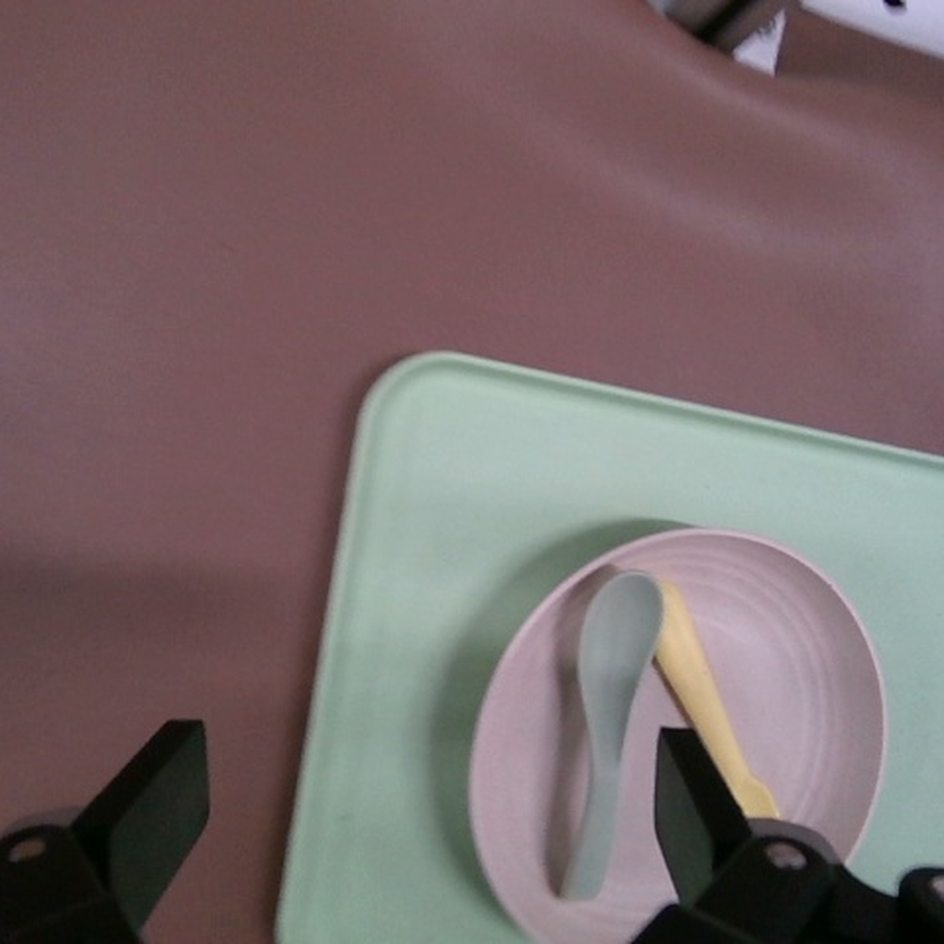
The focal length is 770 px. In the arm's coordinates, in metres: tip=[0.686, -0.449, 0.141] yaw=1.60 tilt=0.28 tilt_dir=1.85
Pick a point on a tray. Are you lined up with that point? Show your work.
Tray: at (498, 472)
Where the gripper would land: (356, 631)
Error right in the image ~ 0.059 m
Error up in the image ~ 0.062 m
Image right, in the arm's axes = (cos(yaw), sin(yaw)) = (cos(1.60), sin(1.60)) = (-0.029, 1.000)
Image up, in the arm's axes = (-sin(yaw), cos(yaw)) = (-1.000, -0.029)
Move = error right * image right + error up * image up = 0.059 * (-0.029, 1.000) + 0.062 * (-1.000, -0.029) = (-0.064, 0.057) m
Goal = tip + move = (0.686, -0.449) + (-0.064, 0.057) = (0.622, -0.392) m
Length of the move = sqrt((-0.064)**2 + 0.057**2) = 0.086 m
Lined up (within 0.02 m)? 0.086 >= 0.02, so no
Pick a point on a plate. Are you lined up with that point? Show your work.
Plate: at (785, 640)
Where the gripper would land: (356, 631)
Error right in the image ~ 0.189 m
Error up in the image ~ -0.015 m
Image right, in the arm's axes = (cos(yaw), sin(yaw)) = (cos(1.60), sin(1.60)) = (-0.029, 1.000)
Image up, in the arm's axes = (-sin(yaw), cos(yaw)) = (-1.000, -0.029)
Move = error right * image right + error up * image up = 0.189 * (-0.029, 1.000) + (-0.015) * (-1.000, -0.029) = (0.010, 0.189) m
Goal = tip + move = (0.686, -0.449) + (0.010, 0.189) = (0.696, -0.260) m
Length of the move = sqrt(0.010**2 + 0.189**2) = 0.189 m
Lined up (within 0.02 m)? 0.189 >= 0.02, so no
